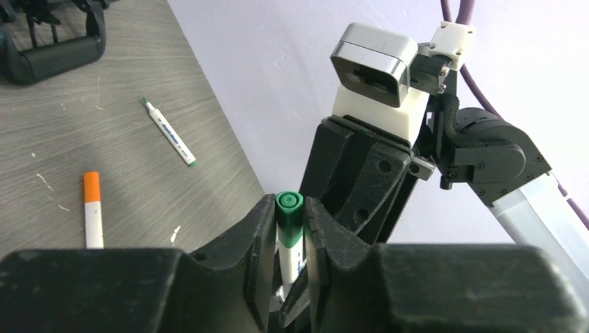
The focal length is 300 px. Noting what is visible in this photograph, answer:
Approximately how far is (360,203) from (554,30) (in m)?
0.558

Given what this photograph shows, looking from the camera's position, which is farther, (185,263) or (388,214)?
(388,214)

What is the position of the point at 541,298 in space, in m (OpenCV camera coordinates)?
(0.026, 0.014, 0.031)

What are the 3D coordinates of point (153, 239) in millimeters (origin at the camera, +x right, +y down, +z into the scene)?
(-157, 80, 333)

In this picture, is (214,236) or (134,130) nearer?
(134,130)

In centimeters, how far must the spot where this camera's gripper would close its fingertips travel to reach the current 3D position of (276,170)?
51.2

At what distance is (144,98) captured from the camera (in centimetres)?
39.5

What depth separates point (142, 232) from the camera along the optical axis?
322 mm

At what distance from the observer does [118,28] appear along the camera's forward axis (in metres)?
0.399

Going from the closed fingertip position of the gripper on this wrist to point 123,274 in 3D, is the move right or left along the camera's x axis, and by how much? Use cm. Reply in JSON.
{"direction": "left", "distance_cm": 1.6}

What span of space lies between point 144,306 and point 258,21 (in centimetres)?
61.1

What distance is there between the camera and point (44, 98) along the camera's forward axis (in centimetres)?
27.5

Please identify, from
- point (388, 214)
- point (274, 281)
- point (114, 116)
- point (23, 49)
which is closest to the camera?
point (274, 281)

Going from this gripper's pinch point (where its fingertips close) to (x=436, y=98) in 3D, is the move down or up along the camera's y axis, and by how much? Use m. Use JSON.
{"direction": "up", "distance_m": 0.075}

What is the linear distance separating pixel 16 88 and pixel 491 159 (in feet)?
1.341

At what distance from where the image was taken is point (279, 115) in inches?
24.45

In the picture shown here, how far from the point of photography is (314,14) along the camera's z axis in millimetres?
546

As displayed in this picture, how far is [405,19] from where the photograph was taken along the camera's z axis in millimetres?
526

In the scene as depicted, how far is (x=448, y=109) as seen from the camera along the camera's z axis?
0.242 m

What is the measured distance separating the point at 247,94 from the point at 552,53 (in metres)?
0.546

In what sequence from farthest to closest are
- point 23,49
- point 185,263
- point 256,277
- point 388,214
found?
point 23,49
point 388,214
point 256,277
point 185,263

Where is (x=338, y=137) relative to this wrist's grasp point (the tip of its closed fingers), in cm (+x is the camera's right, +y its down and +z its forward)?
(3.0, -3.7, 3.6)

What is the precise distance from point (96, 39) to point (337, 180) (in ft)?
1.025

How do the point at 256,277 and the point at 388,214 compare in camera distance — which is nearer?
the point at 256,277

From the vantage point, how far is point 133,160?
345 mm

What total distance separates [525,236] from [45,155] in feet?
1.451

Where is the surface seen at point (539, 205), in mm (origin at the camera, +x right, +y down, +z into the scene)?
(221, 34, 267)
